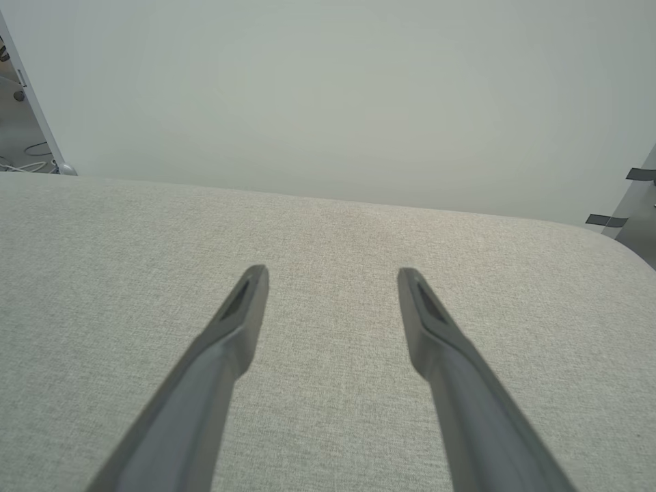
Which sits closer to the camera, the surface at [24, 475] or the surface at [141, 79], in this frame?
[A] the surface at [141, 79] [B] the surface at [24, 475]
[B] the surface at [24, 475]
The surface at [166, 279] is how far from the camera?
[A] 1079 mm [B] 571 mm [C] 302 mm
[C] 302 mm
Find the depth of the surface at [128, 315].
[A] 267 mm [B] 380 mm
[A] 267 mm
Tell me: the surface at [322, 104] or the surface at [7, 283], which is nearer the camera?
[A] the surface at [322, 104] [B] the surface at [7, 283]
[B] the surface at [7, 283]
Length of the straight line joining the surface at [128, 315] and the surface at [354, 311]?
[A] 129 mm [B] 272 mm [C] 187 mm
[C] 187 mm
